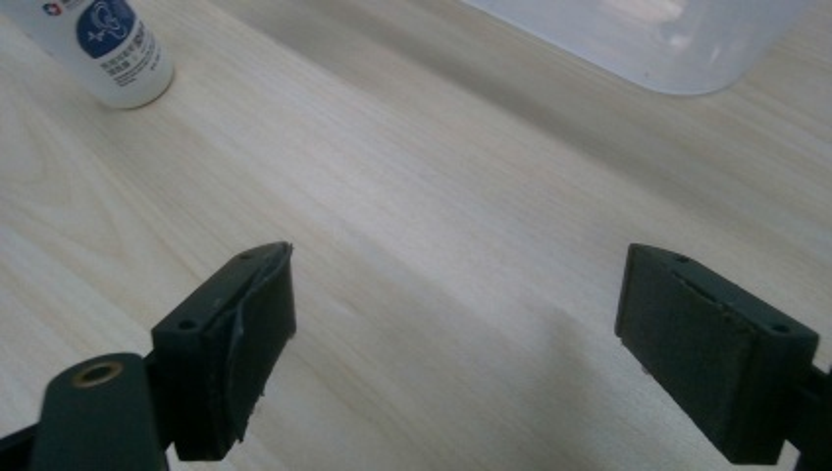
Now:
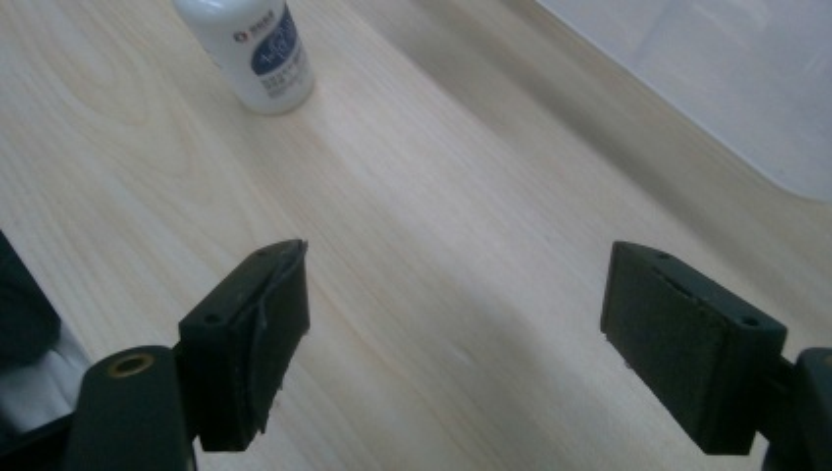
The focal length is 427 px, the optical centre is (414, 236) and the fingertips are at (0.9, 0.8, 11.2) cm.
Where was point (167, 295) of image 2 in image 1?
[21, 306]
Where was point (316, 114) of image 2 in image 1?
[178, 101]
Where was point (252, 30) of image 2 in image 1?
[64, 1]
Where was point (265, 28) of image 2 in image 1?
[83, 1]
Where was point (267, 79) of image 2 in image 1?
[107, 62]
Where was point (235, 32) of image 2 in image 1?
[45, 4]
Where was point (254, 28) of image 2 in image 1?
[67, 1]
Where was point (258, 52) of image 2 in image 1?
[81, 28]
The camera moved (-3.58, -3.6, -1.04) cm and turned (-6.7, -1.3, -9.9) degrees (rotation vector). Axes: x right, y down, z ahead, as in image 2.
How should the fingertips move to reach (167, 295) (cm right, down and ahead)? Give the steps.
Match in image 1: (21, 306)
Lens distortion: small
Without the rotation = (21, 306) rotated by (6.7, 1.3, 9.9) degrees = (38, 189)
Shift in x = 38 − 167 = -129 px
Pixels from centre = 38 − 414 = -376 px
Depth = (focal length × move right − pixels from centre × move ahead) ÷ shift = (427 × (-3.58) − (-376) × (-1.04)) ÷ (-129) = (-1528.66 − 391.04) ÷ (-129) = -1919.7 ÷ (-129) = 14.9 cm
Right of the camera = (x − centre x) × depth ÷ focal length = (167 − 414) × 14.9 ÷ 427 = -8.6 cm
Down from the camera = (y − centre y) × depth ÷ focal length = (295 − 236) × 14.9 ÷ 427 = 2.1 cm
Offset = (right, down, depth) − fingertips = (-8.6, 2.1, 14.9) − (0.9, 0.8, 11.2) = (-9.5, 1.3, 3.7) cm
Is that point where the fingertips would close? no
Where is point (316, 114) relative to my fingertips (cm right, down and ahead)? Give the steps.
Match in image 1: (178, 101)
Lens distortion: small
Without the rotation = (178, 101) rotated by (6.7, 1.3, 9.9) degrees = (211, 6)
Shift in y = 6 − 114 = -108 px
Pixels from centre = 6 − 236 = -230 px
Depth = (focal length × move down − pixels from centre × move ahead) ÷ shift = (427 × (-3.6) − (-230) × (-1.04)) ÷ (-108) = (-1537.2 − 239.2) ÷ (-108) = -1776.4 ÷ (-108) = 16.4 cm
Right of the camera = (x − centre x) × depth ÷ focal length = (316 − 414) × 16.4 ÷ 427 = -3.8 cm
Down from the camera = (y − centre y) × depth ÷ focal length = (114 − 236) × 16.4 ÷ 427 = -4.7 cm
Offset = (right, down, depth) − fingertips = (-3.8, -4.7, 16.4) − (0.9, 0.8, 11.2) = (-4.7, -5.5, 5.2) cm
Is that point where the fingertips would close? no
